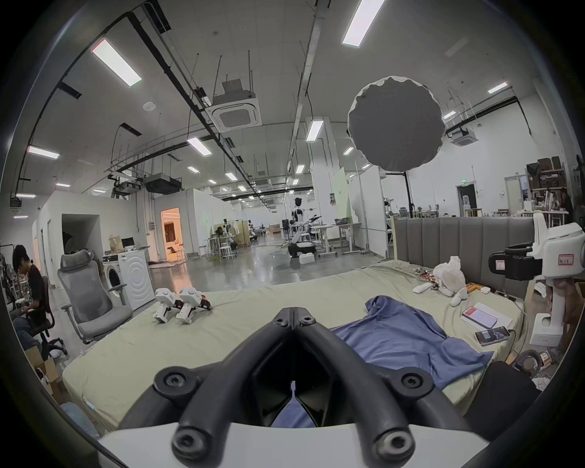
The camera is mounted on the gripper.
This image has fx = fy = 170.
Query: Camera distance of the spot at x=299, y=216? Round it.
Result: roughly 441 cm
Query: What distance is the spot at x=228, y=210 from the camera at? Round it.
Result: roughly 772 cm
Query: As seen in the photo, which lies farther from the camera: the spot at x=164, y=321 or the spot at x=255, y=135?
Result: the spot at x=255, y=135
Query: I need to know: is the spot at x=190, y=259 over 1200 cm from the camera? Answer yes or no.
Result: no
